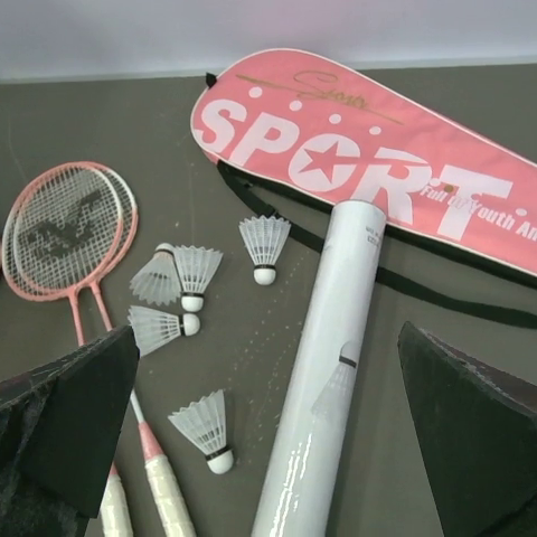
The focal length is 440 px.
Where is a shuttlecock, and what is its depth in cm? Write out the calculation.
Location: (201, 420)
Endpoints: (194, 402), (230, 469)
Apparent size = sqrt((230 - 194)**2 + (469 - 402)**2) = 76 px
Real size ~ 7.7 cm
Distance = focal length * real size / apparent size = 440 * 7.7 / 76 = 44.6 cm
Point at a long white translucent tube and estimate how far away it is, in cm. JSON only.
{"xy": [293, 509], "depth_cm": 37.9}
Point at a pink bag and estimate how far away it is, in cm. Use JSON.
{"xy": [295, 120], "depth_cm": 64.3}
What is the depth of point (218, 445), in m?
0.454
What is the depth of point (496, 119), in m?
0.598
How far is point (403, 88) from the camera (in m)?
0.655
